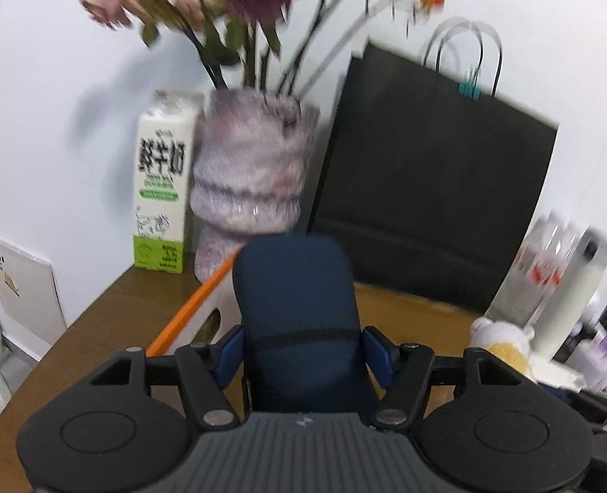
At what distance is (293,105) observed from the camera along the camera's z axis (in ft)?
0.864

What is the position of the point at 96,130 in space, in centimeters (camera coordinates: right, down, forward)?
(-36.1, -20.7, 39.4)

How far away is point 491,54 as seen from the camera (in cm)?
30.4

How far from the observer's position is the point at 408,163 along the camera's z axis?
290 mm

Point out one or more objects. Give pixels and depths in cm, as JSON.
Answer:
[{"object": "dark blue case", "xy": [296, 310], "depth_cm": 13.2}, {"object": "milk carton", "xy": [162, 200], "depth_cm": 32.9}, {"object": "open cardboard box", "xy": [408, 310], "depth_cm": 32.0}]

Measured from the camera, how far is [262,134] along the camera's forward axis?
27.0cm

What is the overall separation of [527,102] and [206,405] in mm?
531

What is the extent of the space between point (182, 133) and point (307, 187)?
164 millimetres

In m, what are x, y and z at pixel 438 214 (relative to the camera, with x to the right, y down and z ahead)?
(0.150, -0.037, 0.305)

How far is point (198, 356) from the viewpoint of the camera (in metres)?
0.090

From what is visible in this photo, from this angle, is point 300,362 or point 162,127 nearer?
point 300,362

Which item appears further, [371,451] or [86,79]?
[86,79]

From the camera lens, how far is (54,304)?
563 mm

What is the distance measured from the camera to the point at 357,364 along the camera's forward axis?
124 millimetres

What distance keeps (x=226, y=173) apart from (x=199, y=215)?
59 mm

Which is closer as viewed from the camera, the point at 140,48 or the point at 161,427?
the point at 161,427

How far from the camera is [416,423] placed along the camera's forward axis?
0.057 meters

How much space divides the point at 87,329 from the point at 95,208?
0.311 metres
